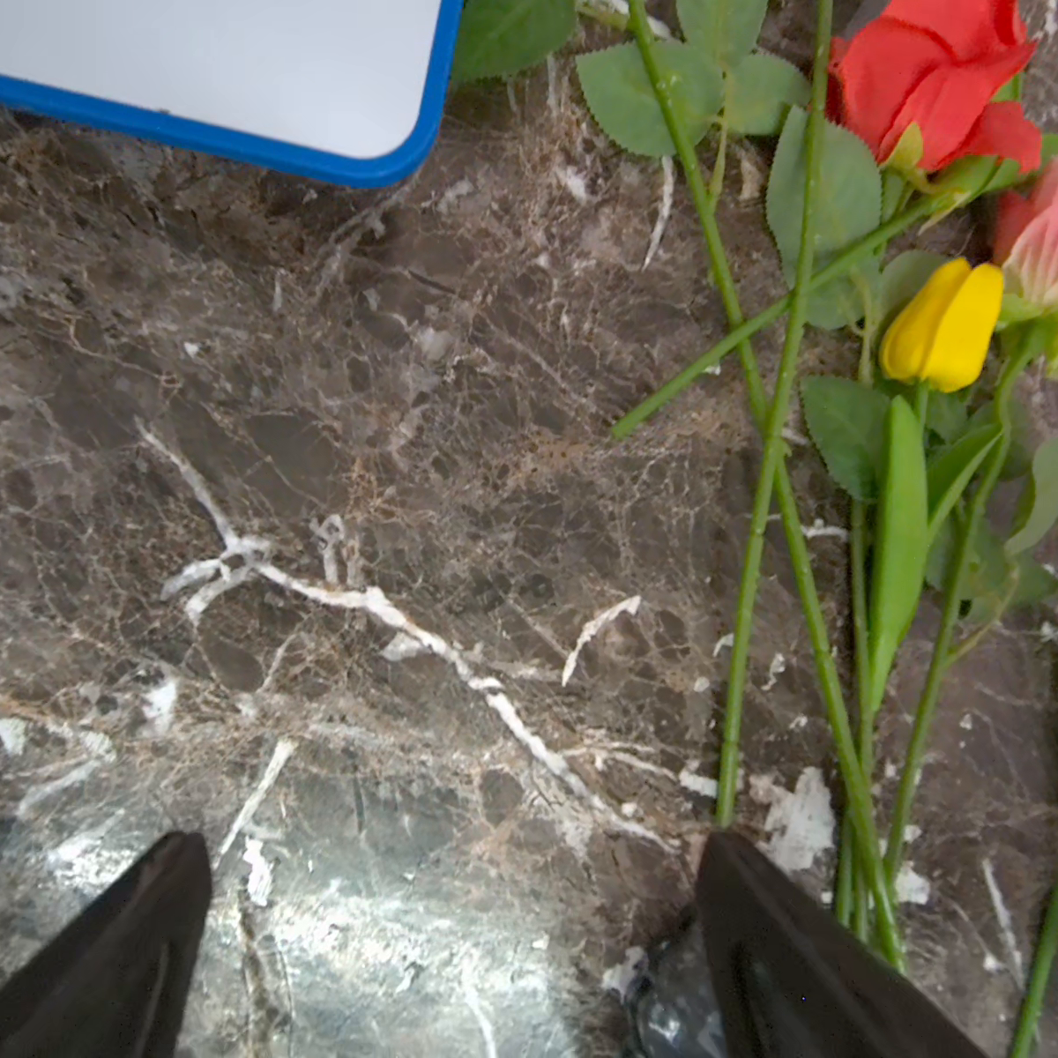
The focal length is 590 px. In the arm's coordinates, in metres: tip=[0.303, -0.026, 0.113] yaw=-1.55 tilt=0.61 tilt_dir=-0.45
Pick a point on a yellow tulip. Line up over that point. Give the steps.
Yellow tulip: at (944, 324)
Spot straight below the gripper: (358, 713)
Error right in the picture: about 0.212 m
Error up in the picture: about 0.129 m
Picture right, in the arm's axes = (cos(yaw), sin(yaw)) = (cos(-1.55), sin(-1.55)) = (0.021, -1.000)
Picture up, in the arm's axes = (-sin(yaw), cos(yaw)) = (1.000, 0.021)
Move = error right * picture right + error up * picture up = 0.212 * (0.021, -1.000) + 0.129 * (1.000, 0.021) = (0.133, -0.209) m
New position = tip + move = (0.303, -0.026) + (0.133, -0.209) = (0.436, -0.235) m
Distance to move = sqrt(0.133^2 + (-0.209)^2) = 0.248 m
Already lined up (within 0.02 m)? 0.248 >= 0.02, so no
